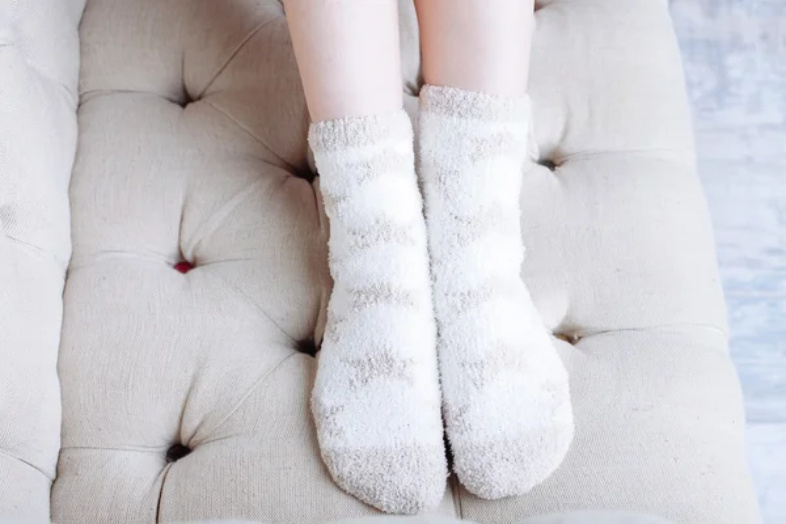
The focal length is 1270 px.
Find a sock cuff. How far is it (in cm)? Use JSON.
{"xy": [473, 105], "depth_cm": 102.7}
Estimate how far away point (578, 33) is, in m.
1.184
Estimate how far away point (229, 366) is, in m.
1.009
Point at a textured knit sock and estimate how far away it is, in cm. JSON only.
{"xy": [486, 295], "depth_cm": 100.0}
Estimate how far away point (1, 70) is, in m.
1.026
